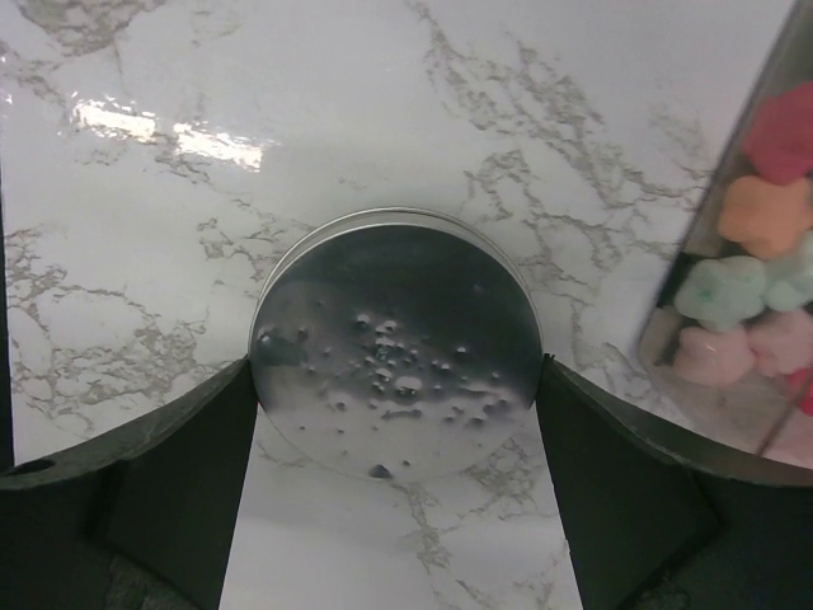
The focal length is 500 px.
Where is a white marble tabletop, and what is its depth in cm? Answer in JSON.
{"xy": [140, 267], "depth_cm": 15.0}
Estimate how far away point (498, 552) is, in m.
0.20
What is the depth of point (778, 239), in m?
0.14
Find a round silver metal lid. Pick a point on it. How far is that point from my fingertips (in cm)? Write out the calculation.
Where the fingertips would meet: at (398, 376), depth: about 14.9 cm
Round silver metal lid: at (400, 333), depth: about 13.3 cm
Forward = object depth - fingertip depth = 13.3 - 14.9 = -1.6 cm
Right of the fingertips: about 0.1 cm
Down from the fingertips: about -1.4 cm
Straight-line distance = sqrt(forward^2 + right^2 + down^2) = sqrt((-1.6)^2 + 0.1^2 + (-1.4)^2) = 2.1 cm
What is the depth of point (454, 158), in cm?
14.0
